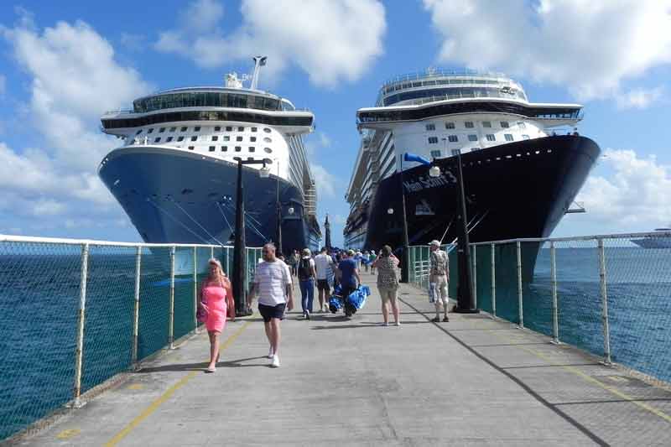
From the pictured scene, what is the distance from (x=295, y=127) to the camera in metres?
34.8

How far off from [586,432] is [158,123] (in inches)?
1288

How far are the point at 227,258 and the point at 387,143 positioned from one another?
27482 mm

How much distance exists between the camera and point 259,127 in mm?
33031

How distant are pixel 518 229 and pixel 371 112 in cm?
1307

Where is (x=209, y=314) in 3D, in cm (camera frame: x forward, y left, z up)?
(590, 155, -112)

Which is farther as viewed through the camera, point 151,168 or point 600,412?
point 151,168

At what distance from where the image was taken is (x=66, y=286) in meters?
29.1

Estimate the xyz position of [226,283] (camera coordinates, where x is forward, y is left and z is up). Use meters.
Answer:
(6.11, 1.38, -0.76)

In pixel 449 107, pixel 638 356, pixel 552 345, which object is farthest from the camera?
pixel 449 107

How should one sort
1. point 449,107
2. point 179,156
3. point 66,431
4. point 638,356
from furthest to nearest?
point 449,107
point 179,156
point 638,356
point 66,431

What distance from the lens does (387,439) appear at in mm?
3523

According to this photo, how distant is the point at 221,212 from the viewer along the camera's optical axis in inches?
1021

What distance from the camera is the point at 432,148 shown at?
31391mm

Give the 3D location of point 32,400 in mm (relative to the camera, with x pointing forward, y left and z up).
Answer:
(7984, 5044, -2944)

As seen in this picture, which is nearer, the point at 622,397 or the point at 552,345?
the point at 622,397

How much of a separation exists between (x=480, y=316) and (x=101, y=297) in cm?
1753

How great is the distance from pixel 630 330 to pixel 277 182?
19491 millimetres

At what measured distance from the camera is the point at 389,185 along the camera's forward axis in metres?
30.7

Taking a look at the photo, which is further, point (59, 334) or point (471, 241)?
point (471, 241)

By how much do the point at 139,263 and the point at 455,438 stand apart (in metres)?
4.50

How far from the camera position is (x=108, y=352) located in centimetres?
1155

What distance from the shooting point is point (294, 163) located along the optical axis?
1810 inches
